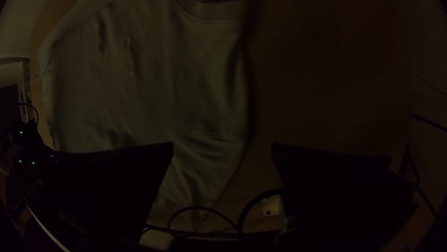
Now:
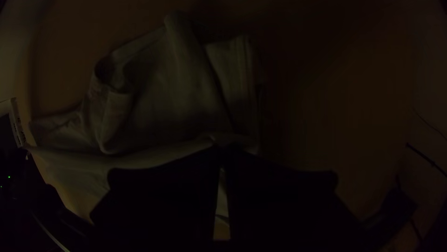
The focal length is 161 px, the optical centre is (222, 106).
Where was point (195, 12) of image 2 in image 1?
out of view
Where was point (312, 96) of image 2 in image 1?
out of view
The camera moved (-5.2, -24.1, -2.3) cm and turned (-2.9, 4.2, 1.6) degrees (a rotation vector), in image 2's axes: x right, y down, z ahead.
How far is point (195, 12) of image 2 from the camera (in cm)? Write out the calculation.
Match in image 1: out of view, so can't triangulate
Depth ~ 12.1 cm
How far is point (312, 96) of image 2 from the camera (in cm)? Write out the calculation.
Match in image 1: out of view, so can't triangulate
Depth ~ 13.4 cm
